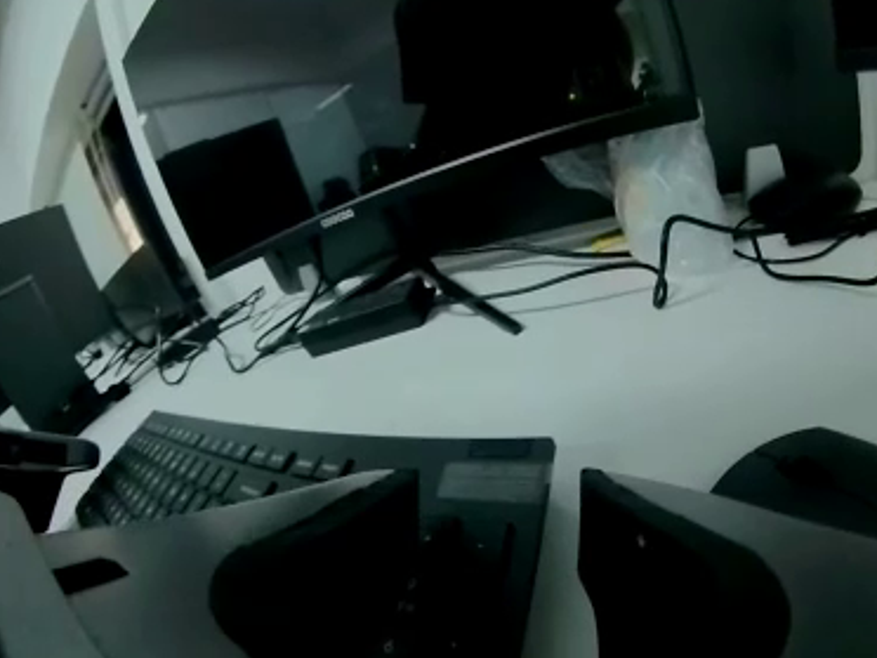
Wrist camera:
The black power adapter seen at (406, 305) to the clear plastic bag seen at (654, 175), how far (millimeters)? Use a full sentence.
The black power adapter seen at (406, 305) and the clear plastic bag seen at (654, 175) are 223 mm apart.
